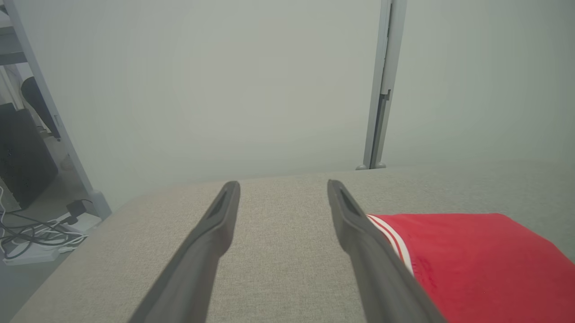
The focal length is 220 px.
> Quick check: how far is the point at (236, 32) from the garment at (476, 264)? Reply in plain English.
The straight-line distance between the point at (236, 32) and the garment at (476, 264) is 69.8 centimetres.
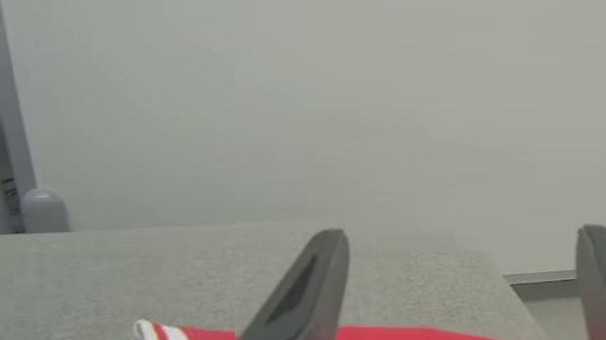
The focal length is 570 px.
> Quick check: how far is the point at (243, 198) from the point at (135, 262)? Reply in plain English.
The straight-line distance between the point at (243, 198) and the point at (135, 262) is 32.6 centimetres.
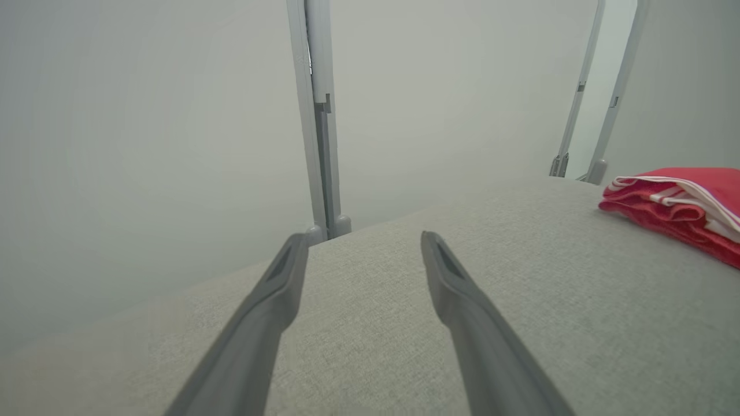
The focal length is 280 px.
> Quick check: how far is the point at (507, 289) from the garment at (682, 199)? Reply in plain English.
The straight-line distance between the point at (507, 289) and the garment at (682, 199) is 23.8 centimetres.
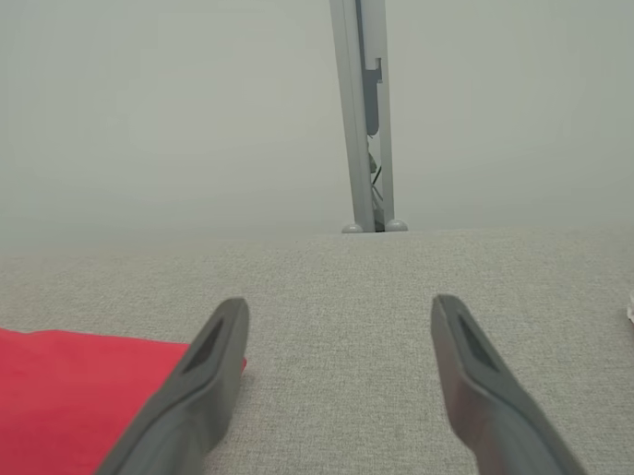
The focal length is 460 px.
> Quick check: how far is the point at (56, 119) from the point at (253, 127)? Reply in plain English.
The straight-line distance between the point at (56, 119) and the point at (253, 127) is 33.2 centimetres.
